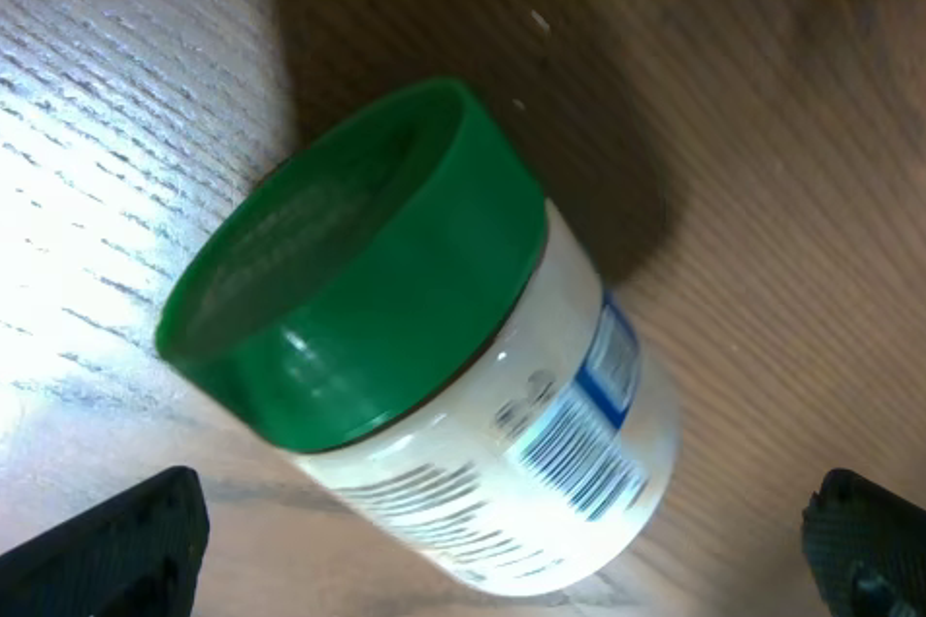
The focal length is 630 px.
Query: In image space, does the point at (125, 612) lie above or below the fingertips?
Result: below
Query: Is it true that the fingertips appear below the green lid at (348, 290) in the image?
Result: yes
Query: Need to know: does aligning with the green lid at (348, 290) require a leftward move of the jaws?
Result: yes
